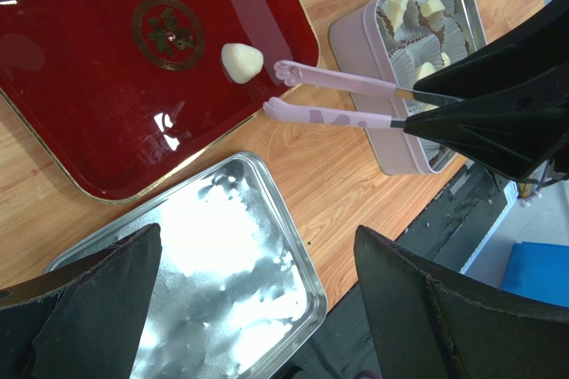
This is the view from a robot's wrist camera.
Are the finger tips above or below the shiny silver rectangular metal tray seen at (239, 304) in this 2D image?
In the 2D image, the finger tips are above the shiny silver rectangular metal tray seen at (239, 304).
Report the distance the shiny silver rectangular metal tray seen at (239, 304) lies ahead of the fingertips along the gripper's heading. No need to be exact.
3 cm from the fingertips.
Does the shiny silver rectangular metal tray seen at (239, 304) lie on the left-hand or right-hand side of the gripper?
Left!
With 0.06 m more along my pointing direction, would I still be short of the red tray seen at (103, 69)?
yep
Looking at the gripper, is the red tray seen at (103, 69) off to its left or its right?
That's left.
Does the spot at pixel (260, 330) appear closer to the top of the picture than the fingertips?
Nope.
